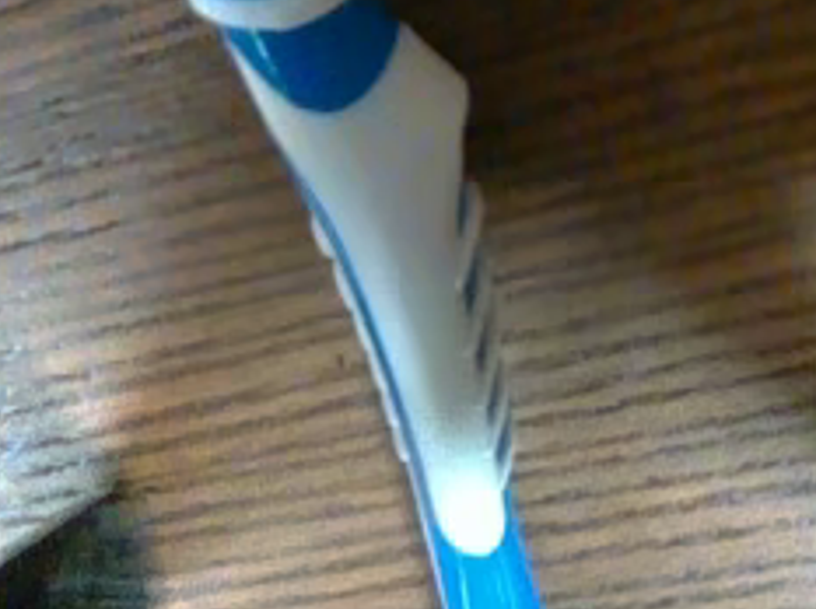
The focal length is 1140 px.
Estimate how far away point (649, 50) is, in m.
0.074
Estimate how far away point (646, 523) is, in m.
0.095
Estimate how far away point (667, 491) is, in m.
0.094
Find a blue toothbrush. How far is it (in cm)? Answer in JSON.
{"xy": [362, 99], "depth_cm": 6.3}
